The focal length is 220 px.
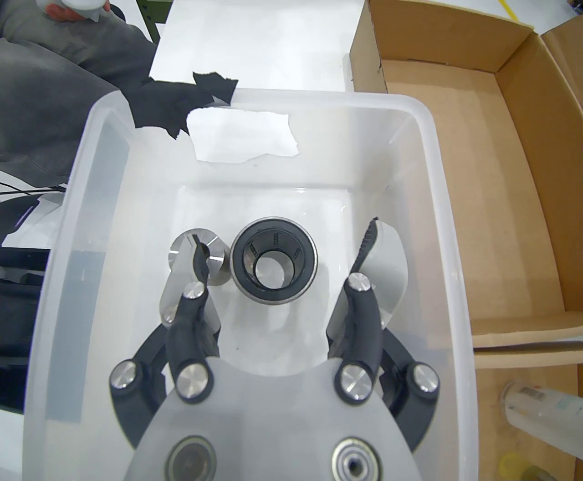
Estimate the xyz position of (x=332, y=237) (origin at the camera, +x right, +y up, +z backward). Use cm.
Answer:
(4.6, -0.4, -20.4)

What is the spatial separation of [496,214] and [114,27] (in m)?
0.654

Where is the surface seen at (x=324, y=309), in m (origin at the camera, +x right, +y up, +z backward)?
(0.036, -0.067, -0.189)

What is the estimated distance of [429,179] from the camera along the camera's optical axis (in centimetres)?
11.3

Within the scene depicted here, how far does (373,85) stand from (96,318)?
0.270 metres

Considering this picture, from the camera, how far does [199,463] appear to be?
4.4cm

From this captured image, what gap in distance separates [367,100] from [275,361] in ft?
0.653

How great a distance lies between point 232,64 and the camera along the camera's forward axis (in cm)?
25.9

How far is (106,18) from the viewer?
34.8 centimetres

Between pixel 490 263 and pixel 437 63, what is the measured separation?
255 millimetres

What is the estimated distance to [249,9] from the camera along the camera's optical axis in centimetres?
28.7

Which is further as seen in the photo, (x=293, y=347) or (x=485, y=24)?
(x=485, y=24)

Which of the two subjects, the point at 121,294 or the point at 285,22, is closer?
the point at 121,294

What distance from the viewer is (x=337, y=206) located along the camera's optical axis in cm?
21.2

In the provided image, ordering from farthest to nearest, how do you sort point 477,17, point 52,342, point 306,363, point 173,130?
point 477,17
point 306,363
point 173,130
point 52,342

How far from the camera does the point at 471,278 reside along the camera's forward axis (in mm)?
193

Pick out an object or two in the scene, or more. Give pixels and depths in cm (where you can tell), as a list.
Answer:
- stubby cylindrical bearing [273,261]: 19.7 cm
- clear plastic bin [439,191]

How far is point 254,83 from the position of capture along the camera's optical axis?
0.252 m
